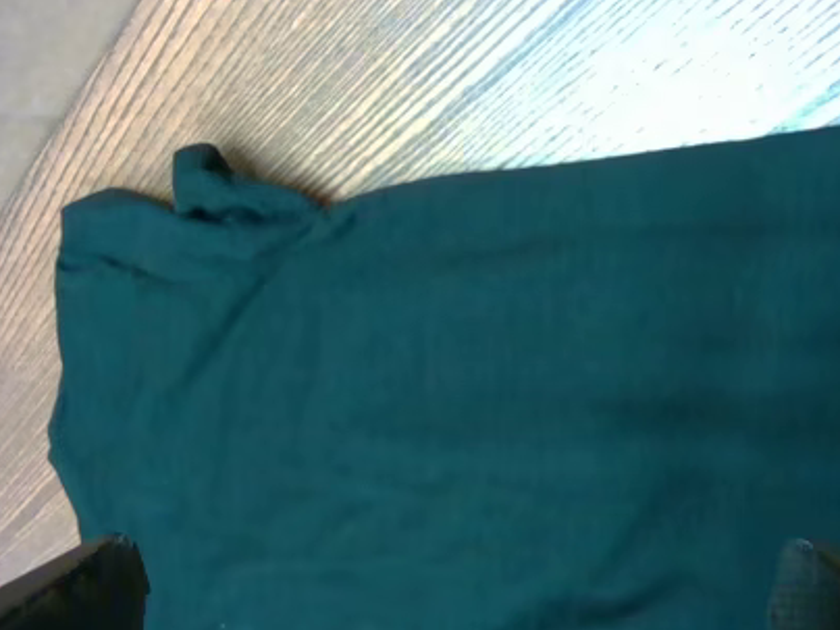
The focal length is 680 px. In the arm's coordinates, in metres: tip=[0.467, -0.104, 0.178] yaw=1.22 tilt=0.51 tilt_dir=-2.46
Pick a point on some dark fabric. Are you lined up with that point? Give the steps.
Dark fabric: at (470, 408)
Where the gripper would land: (669, 343)
Gap right in the picture ~ -0.084 m
Gap up in the picture ~ -0.038 m
Picture right, in the arm's axes = (cos(yaw), sin(yaw)) = (cos(1.22), sin(1.22)) = (0.344, 0.939)
Picture up, in the arm's axes = (-sin(yaw), cos(yaw)) = (-0.939, 0.344)
Move = gap right * picture right + gap up * picture up = -0.084 * (0.344, 0.939) + (-0.038) * (-0.939, 0.344) = (0.007, -0.092) m
Target = tip + move = (0.467, -0.104) + (0.007, -0.092) = (0.474, -0.196) m
Distance to move = sqrt(0.007**2 + (-0.092)**2) = 0.092 m
Lined up (within 0.02 m)? 0.092 >= 0.02, so no
